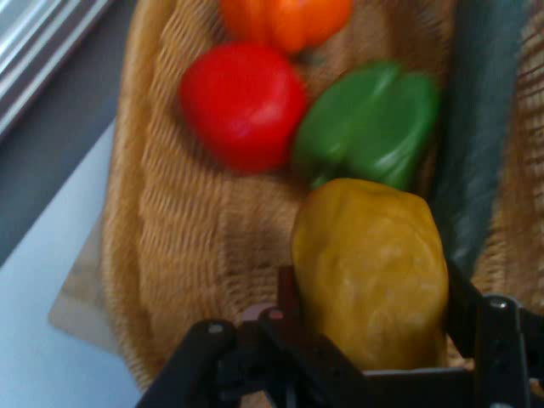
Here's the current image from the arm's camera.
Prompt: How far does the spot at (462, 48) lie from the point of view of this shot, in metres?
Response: 0.262m

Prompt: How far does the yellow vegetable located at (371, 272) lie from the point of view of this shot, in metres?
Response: 0.154m

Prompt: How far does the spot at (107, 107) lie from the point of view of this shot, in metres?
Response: 0.360m

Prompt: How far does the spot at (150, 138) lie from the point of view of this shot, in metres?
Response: 0.309m

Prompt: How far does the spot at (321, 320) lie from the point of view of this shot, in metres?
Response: 0.151m

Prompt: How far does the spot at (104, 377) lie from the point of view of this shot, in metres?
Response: 0.303m

